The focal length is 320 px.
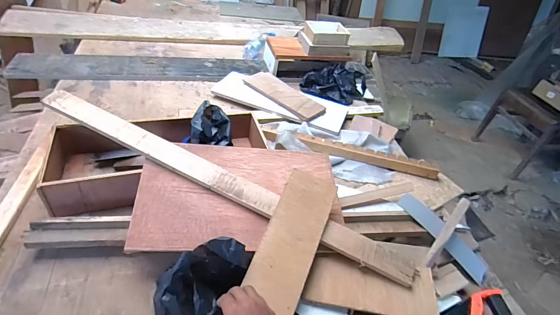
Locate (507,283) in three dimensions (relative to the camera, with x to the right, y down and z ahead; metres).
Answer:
(1.160, 0.638, 1.721)

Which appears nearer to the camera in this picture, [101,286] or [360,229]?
[101,286]

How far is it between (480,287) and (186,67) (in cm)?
125.4

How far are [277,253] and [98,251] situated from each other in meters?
0.403

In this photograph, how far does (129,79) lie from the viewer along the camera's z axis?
1241 mm

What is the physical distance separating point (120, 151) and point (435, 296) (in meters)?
0.860

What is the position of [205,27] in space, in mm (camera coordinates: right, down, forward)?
(-378, -661, 1609)

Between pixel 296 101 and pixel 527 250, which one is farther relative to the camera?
pixel 527 250

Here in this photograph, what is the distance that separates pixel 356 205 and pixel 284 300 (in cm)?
37.0

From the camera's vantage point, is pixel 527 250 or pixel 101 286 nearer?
pixel 101 286

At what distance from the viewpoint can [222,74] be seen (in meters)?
1.363

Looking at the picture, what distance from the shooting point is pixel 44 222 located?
2.266 feet

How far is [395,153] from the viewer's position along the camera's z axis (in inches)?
44.09

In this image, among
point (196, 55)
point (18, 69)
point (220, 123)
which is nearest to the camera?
point (220, 123)

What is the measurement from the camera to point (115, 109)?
1.108m

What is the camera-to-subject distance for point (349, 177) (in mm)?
1027

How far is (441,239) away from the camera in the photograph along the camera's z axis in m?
0.803

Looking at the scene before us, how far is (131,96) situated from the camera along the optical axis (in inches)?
46.62

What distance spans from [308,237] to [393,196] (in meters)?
0.348

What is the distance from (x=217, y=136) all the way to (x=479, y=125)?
2.306 meters

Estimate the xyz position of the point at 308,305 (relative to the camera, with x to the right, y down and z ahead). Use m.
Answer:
(0.057, 0.305, 0.685)

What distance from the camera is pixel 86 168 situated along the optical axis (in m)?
0.872

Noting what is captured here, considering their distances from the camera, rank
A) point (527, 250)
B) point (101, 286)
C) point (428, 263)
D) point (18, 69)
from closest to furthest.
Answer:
point (101, 286) < point (428, 263) < point (18, 69) < point (527, 250)
